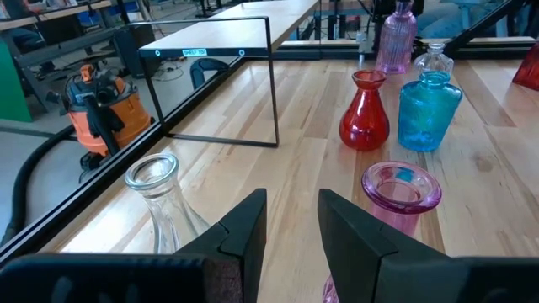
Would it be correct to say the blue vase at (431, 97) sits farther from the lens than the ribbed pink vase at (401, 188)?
yes
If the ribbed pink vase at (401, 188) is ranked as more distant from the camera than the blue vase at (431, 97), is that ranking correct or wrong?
wrong
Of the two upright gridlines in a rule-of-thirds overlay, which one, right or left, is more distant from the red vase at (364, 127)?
left
